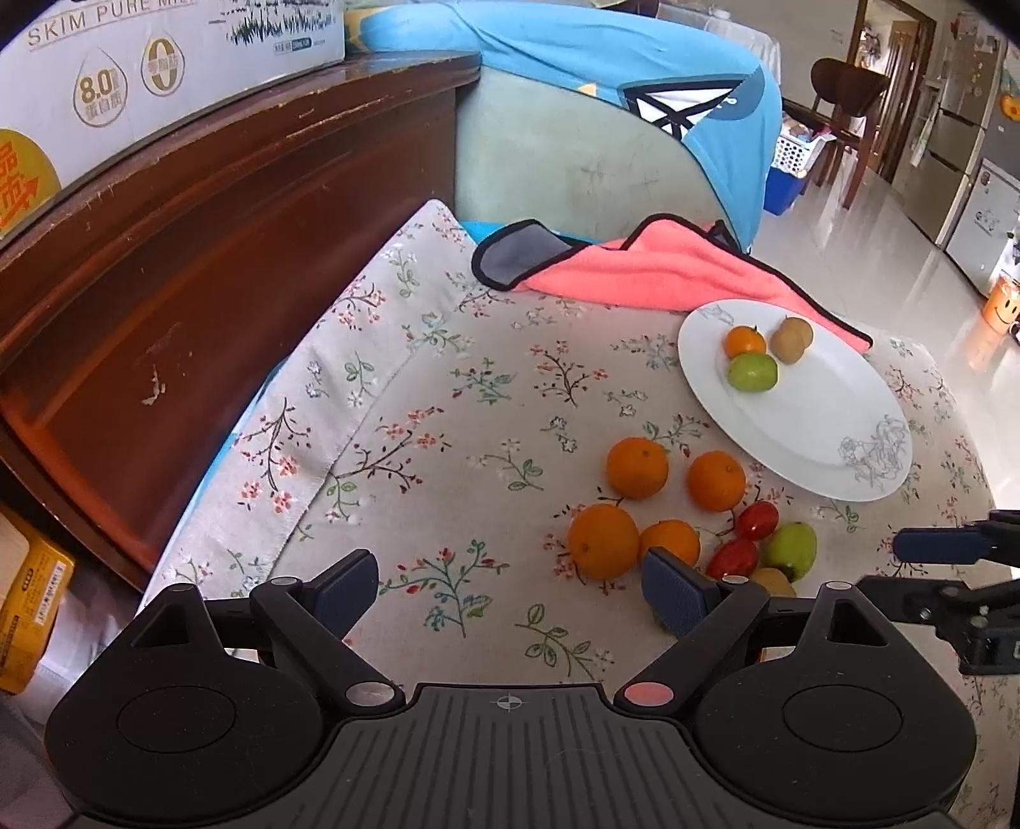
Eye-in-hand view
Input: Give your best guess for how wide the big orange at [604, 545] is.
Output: 3.3 centimetres.
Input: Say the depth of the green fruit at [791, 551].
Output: 20.3 centimetres.
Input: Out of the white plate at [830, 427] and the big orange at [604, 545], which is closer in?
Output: The big orange.
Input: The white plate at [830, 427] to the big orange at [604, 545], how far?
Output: 21.5 centimetres.
